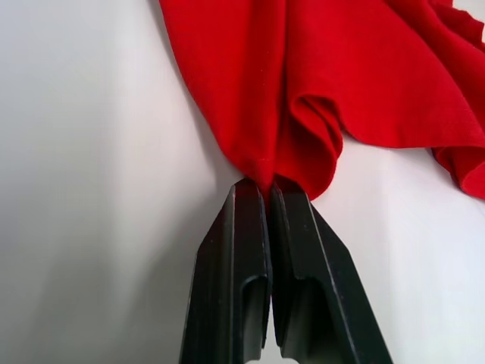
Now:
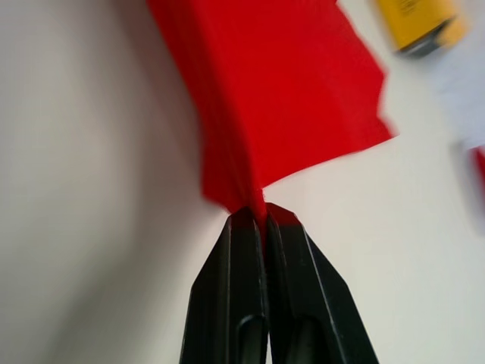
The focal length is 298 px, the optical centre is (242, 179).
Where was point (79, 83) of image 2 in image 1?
out of view
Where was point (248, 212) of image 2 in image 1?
on the gripper
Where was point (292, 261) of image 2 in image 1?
on the gripper
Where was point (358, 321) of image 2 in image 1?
on the gripper
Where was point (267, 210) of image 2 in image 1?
on the gripper
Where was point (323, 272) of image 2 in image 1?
on the gripper
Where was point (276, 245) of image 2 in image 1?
on the gripper
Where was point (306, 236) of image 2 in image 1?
on the gripper
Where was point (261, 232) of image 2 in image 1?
on the gripper
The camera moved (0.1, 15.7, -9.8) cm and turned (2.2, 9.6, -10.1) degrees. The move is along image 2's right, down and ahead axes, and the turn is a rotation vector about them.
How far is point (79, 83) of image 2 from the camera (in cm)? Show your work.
Same point in image 1: out of view, so can't triangulate
Depth ≈ 10.8 cm
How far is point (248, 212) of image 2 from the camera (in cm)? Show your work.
Same point in image 1: it moves with the camera, so can't triangulate
Depth ≈ 8.2 cm
